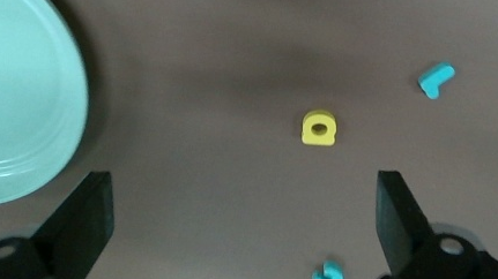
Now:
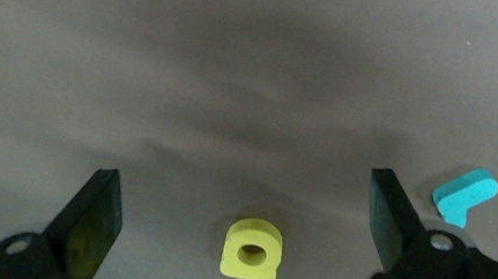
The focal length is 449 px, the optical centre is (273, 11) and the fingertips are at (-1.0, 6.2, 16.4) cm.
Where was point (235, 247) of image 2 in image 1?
[309, 126]
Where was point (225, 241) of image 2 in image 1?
[303, 124]
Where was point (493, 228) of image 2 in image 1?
[456, 96]
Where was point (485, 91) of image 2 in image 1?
[439, 16]
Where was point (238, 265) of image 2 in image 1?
[312, 136]
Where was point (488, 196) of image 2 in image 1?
[449, 76]
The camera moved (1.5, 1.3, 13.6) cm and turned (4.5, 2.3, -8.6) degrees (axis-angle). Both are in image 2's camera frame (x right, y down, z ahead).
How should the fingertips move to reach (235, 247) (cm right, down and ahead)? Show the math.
In image 1: (309, 126)
Lens distortion: small
With the camera's turn undone = (309, 126) rotated by (-4.5, -2.3, 8.6) degrees = (271, 167)
Shift in y = 167 − 247 = -80 px
Pixels from centre = 167 − 11 = 156 px
Depth = (focal length × move down − pixels from centre × move ahead) / shift = (449 × 1.3 − 156 × 13.6) / (-80) = (583.7 − 2121.6) / (-80) = -1537.9 / (-80) = 19.2 cm
Right of the camera = (x − centre x) × depth / focal length = (235 − 273) × 19.2 / 449 = -1.6 cm
Down from the camera = (y − centre y) × depth / focal length = (247 − 11) × 19.2 / 449 = 10.1 cm
From the fingertips = (right, down, depth) − fingertips = (-1.6, 10.1, 19.2) − (-1.0, 6.2, 16.4) = (-0.6, 3.9, 2.8) cm
If I closed now, would that point be between the fingertips? no
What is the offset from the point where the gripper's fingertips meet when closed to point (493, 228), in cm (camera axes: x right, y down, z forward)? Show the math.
In image 1: (456, 96)
Lens distortion: small
With the camera's turn undone = (456, 96) rotated by (-4.5, -2.3, 8.6) degrees = (421, 157)
Shift in x = 421 − 493 = -72 px
Pixels from centre = 421 − 273 = 148 px
Depth = (focal length × move right − pixels from centre × move ahead) / shift = (449 × 1.5 − 148 × 13.6) / (-72) = (673.5 − 2012.8) / (-72) = -1339.3 / (-72) = 18.6 cm
Right of the camera = (x − centre x) × depth / focal length = (493 − 273) × 18.6 / 449 = 9.1 cm
Down from the camera = (y − centre y) × depth / focal length = (228 − 11) × 18.6 / 449 = 9.0 cm
From the fingertips = (right, down, depth) − fingertips = (9.1, 9.0, 18.6) − (-1.0, 6.2, 16.4) = (10.1, 2.8, 2.2) cm
If I closed now, would that point be between the fingertips? no
